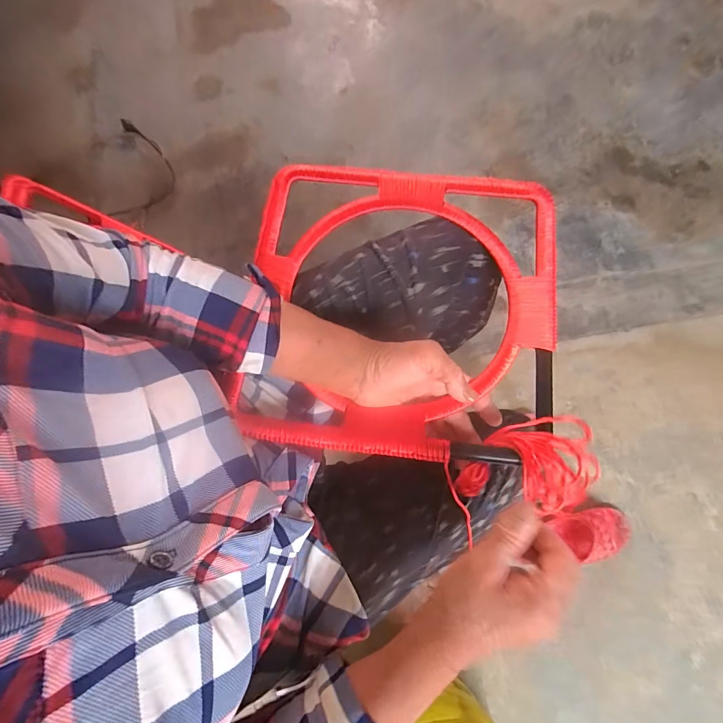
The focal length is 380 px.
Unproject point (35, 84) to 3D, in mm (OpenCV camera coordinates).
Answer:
(-965, -814, 1236)

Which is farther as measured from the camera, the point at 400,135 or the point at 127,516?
the point at 400,135

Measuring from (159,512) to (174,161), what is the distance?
3.710 ft

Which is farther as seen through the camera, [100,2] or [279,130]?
[100,2]

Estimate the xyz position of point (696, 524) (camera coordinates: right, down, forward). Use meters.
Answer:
(0.671, 0.329, 0.702)

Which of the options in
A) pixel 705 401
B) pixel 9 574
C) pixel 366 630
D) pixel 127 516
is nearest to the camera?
pixel 9 574

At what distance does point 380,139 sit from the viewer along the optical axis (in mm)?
1110

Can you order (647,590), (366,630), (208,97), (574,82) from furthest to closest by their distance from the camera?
(208,97), (574,82), (647,590), (366,630)

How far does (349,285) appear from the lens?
1.359ft

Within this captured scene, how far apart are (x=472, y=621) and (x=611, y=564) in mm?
642

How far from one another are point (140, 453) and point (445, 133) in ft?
3.749

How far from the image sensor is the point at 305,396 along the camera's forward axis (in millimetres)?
418

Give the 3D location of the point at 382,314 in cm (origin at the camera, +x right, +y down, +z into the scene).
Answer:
(2.4, -4.9, 41.9)

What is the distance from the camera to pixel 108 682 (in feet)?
0.582

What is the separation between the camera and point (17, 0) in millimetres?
1278

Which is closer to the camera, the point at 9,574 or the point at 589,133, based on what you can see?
the point at 9,574

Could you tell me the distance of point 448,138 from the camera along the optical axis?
107.4 cm

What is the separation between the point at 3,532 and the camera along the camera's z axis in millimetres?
163

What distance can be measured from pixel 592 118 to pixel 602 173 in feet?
0.558

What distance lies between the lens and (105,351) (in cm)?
24.8

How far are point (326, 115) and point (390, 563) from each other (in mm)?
1201

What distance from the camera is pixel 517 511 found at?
0.277 metres

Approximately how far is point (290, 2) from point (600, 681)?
197.9 cm
